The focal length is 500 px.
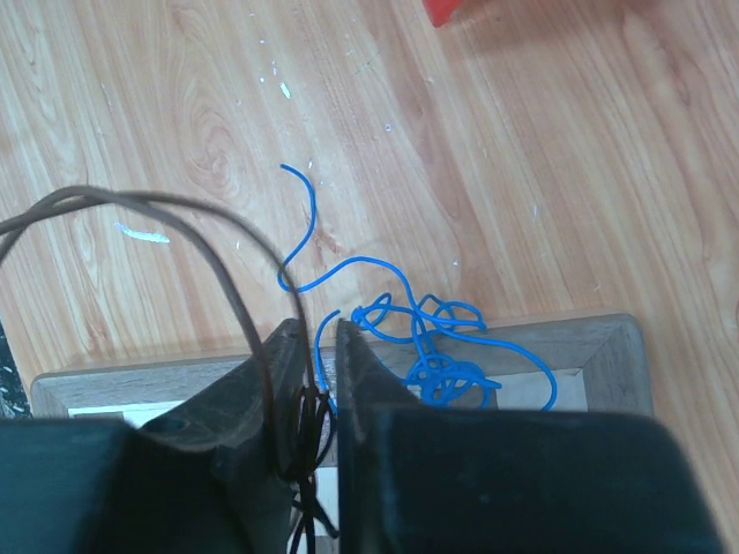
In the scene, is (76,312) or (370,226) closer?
(370,226)

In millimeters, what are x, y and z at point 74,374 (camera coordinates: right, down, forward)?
(-150, 50, 241)

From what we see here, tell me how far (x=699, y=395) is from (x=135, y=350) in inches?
10.51

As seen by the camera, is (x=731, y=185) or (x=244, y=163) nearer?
(x=731, y=185)

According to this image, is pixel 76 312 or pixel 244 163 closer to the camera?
pixel 244 163

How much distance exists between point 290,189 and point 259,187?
0.02 m

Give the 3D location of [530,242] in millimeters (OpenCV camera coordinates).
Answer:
(70, -15, 221)

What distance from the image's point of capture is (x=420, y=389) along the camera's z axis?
0.669 ft

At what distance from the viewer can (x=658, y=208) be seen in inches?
8.30

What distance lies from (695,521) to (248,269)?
229 millimetres

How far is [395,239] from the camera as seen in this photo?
0.759 ft

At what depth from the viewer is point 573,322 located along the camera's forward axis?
0.20 metres

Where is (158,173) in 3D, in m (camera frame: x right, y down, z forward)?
(-0.111, -0.054, 0.252)

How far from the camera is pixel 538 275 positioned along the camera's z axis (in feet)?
0.72

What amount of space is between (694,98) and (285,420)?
20.4 cm

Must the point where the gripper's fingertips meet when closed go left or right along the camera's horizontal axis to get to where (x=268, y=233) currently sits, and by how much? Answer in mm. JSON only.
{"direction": "left", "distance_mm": 33}

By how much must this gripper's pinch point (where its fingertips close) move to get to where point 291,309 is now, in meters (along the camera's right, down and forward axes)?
(-0.022, -0.001, 0.094)

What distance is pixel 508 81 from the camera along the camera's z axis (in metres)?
0.22

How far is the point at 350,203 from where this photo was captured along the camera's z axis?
23.4 cm

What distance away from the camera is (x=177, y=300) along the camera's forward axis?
0.834 feet

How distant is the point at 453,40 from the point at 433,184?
63mm

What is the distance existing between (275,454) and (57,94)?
0.864 feet

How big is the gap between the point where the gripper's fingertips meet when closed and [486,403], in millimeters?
89

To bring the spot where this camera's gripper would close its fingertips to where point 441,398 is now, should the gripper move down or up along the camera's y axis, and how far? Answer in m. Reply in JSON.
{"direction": "down", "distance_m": 0.032}

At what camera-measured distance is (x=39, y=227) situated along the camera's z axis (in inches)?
10.53
